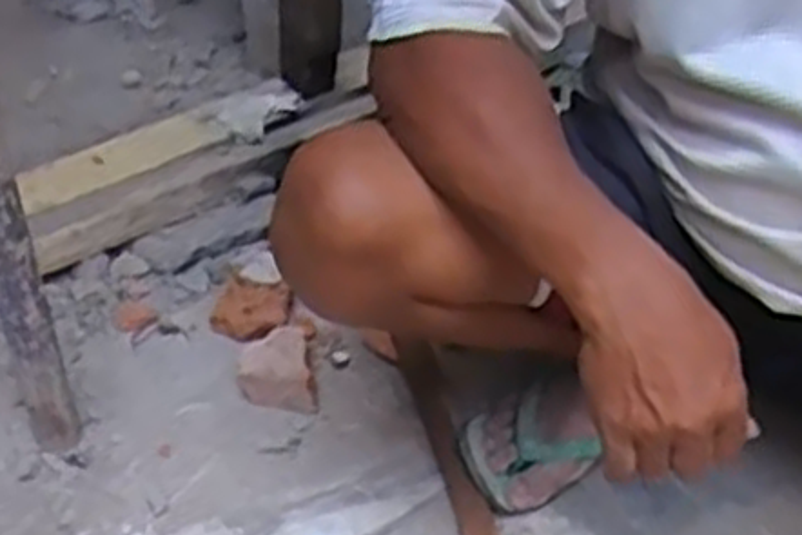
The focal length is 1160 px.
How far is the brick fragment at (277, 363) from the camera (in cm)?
108.2
